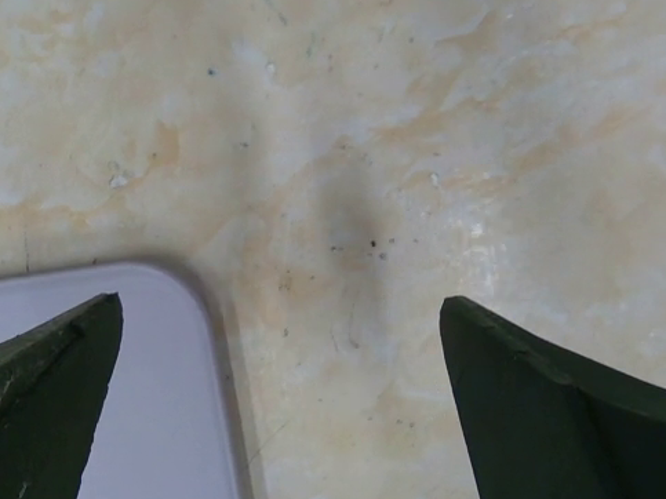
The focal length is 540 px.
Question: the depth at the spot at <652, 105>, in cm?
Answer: Roughly 22.8cm.

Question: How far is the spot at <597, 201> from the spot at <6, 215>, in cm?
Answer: Roughly 25.9cm.

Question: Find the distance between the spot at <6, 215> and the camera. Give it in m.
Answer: Roughly 0.236m.

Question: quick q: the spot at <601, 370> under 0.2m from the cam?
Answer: Yes.

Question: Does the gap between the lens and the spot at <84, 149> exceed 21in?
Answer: No.

